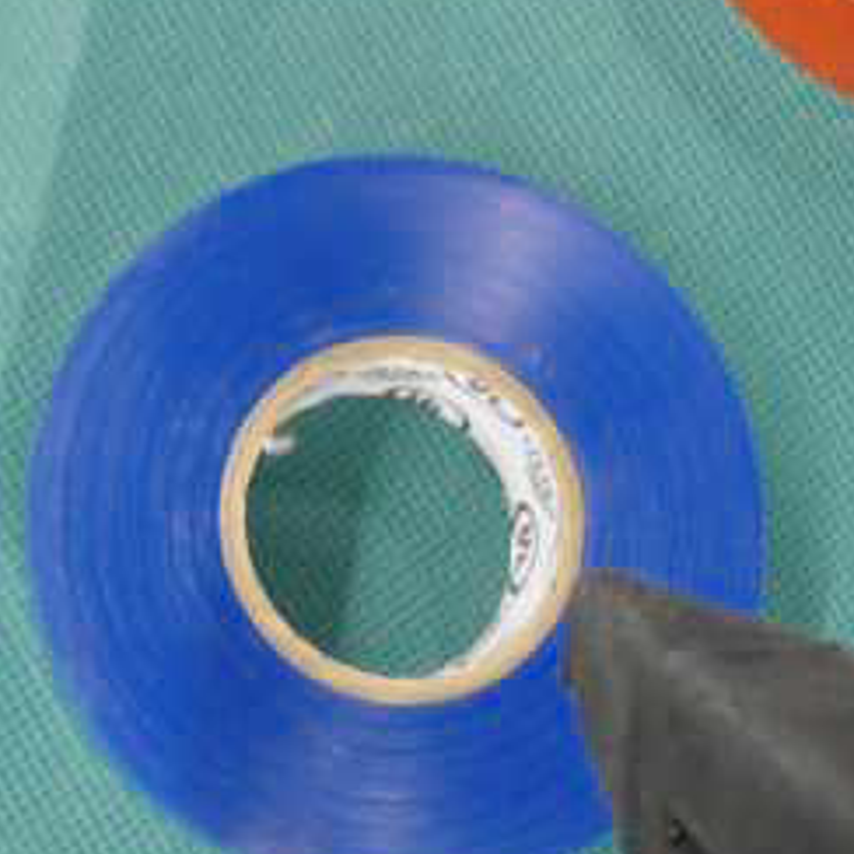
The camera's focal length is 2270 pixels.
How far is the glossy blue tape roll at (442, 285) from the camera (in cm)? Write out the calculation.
True size ≈ 7.4 cm
Edge pixels: (186, 820), (584, 215)
Size in the image = √((584 − 186)² + (820 − 215)²) = 724 px
Distance from the camera = focal length × true size / size in the image = 2270 × 7.4 / 724 = 23.2 cm
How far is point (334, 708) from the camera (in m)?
0.223
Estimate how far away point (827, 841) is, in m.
0.109
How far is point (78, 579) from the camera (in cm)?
22.2
